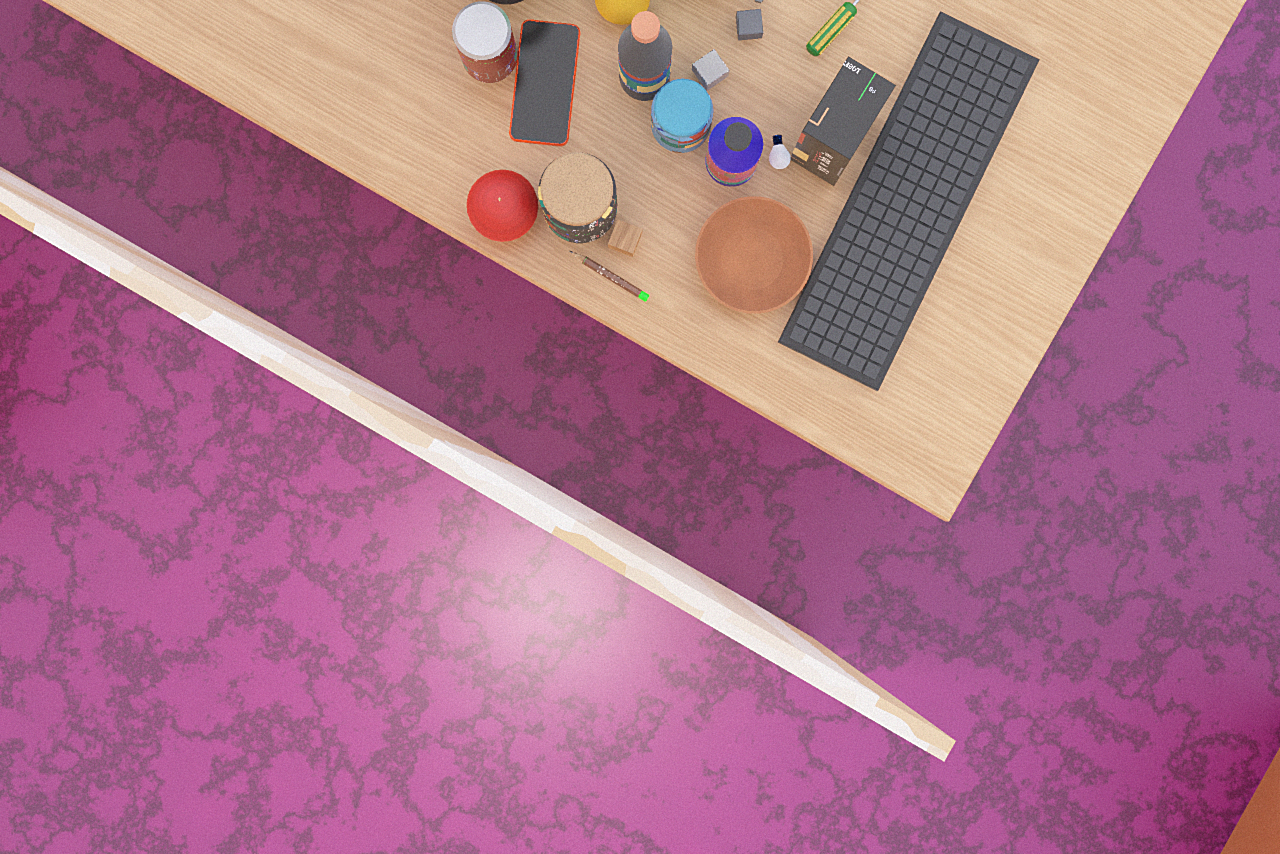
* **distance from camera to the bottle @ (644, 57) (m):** 2.04
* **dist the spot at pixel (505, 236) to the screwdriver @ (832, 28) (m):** 0.46
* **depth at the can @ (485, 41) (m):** 2.09
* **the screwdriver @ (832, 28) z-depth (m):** 2.19
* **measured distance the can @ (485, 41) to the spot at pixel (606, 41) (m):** 0.18
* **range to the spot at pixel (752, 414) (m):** 2.91
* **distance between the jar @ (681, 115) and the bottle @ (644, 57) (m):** 0.10
